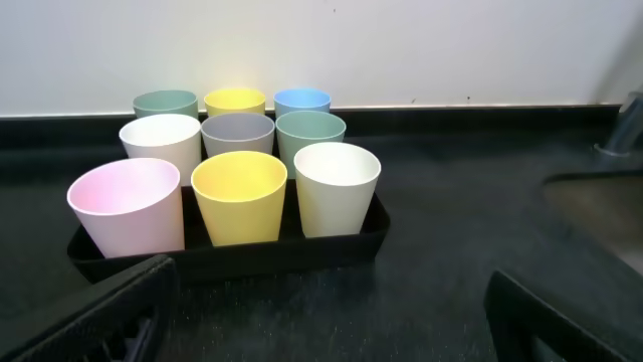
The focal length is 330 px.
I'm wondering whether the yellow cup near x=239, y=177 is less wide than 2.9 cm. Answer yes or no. No
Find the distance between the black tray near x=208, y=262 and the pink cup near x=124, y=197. 9.5 cm
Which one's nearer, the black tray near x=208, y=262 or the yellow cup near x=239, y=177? The black tray
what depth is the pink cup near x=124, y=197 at 27.2 cm
